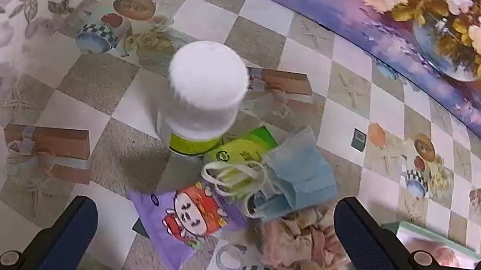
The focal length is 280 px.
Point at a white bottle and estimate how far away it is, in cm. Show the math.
Position in the image: (209, 78)
Opposite edges: (168, 90), (238, 108)
Size in the image = √((238 - 168)² + (108 - 90)²) = 72 px
Real size ≈ 4.4 cm
Distance = focal length × real size / size in the image = 280 × 4.4 / 72 = 17.1 cm
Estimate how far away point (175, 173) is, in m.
0.244
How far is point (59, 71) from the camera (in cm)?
25.7
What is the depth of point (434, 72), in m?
0.332
